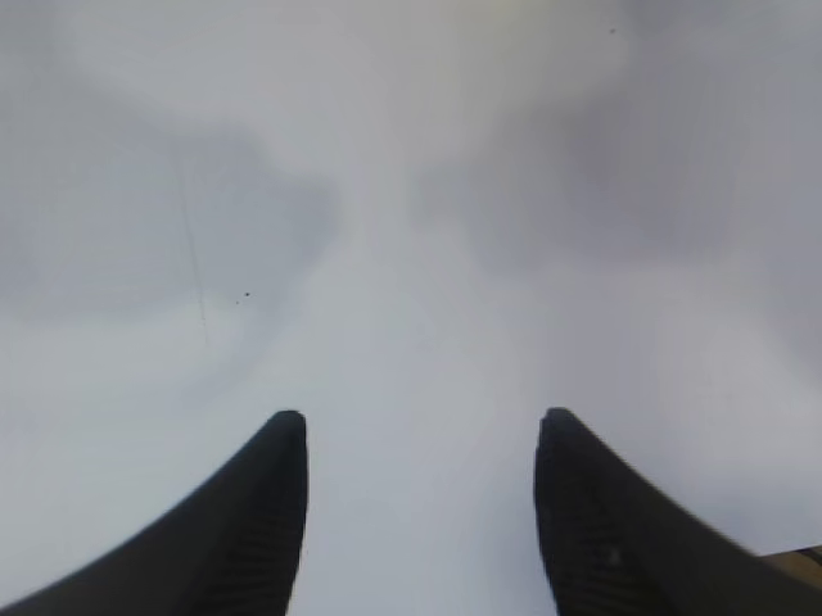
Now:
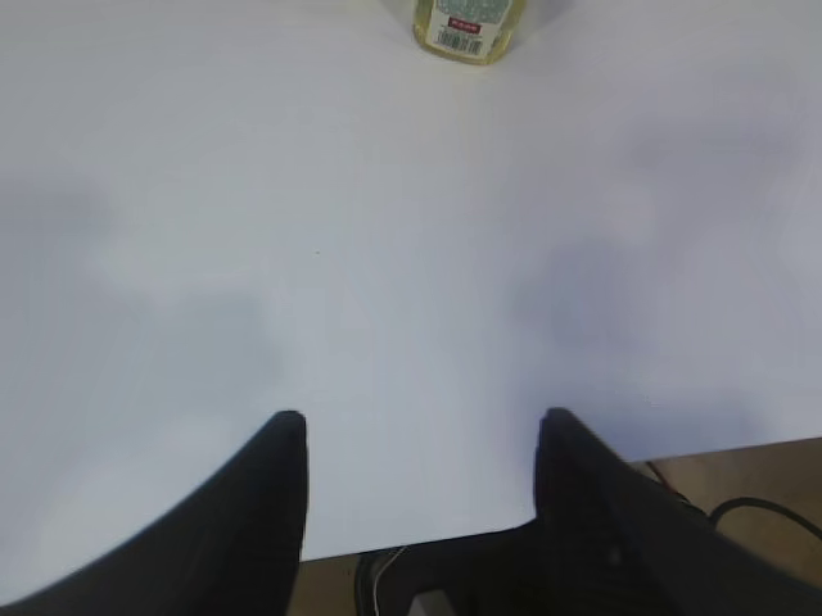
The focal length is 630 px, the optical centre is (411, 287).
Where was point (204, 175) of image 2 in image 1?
[59, 162]
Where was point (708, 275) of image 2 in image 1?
[798, 330]
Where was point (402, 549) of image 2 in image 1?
out of view
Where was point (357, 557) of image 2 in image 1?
out of view
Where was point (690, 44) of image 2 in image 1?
out of view
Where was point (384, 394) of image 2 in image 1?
[342, 498]
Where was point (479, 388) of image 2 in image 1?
[474, 487]
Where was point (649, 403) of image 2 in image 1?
[693, 501]
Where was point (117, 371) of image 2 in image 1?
out of view
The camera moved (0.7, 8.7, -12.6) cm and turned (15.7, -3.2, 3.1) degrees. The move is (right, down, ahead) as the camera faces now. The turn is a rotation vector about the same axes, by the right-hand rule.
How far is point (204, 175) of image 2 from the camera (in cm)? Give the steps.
In image 1: (59, 162)
Lens distortion: small
With the camera's turn undone = (59, 162) rotated by (-15.7, 3.2, -3.1) degrees = (106, 355)
Parallax in y = 355 - 175 = 180 px
Pixels from centre = 355 - 287 = 68 px
Depth = (focal length · move down - pixels from centre · move ahead) / parallax = (630 · 8.7 - 68 · (-12.6)) / 180 = (5481 - (-856.8)) / 180 = 6337.8 / 180 = 35.2 cm
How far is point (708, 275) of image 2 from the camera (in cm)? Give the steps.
In image 1: (798, 330)
Lens distortion: small
With the camera's turn undone = (798, 330) rotated by (-15.7, 3.2, -3.1) degrees = (879, 492)
Parallax in y = 492 - 275 = 217 px
Pixels from centre = 492 - 287 = 205 px
Depth = (focal length · move down - pixels from centre · move ahead) / parallax = (630 · 8.7 - 205 · (-12.6)) / 217 = (5481 - (-2583)) / 217 = 8064 / 217 = 37.2 cm
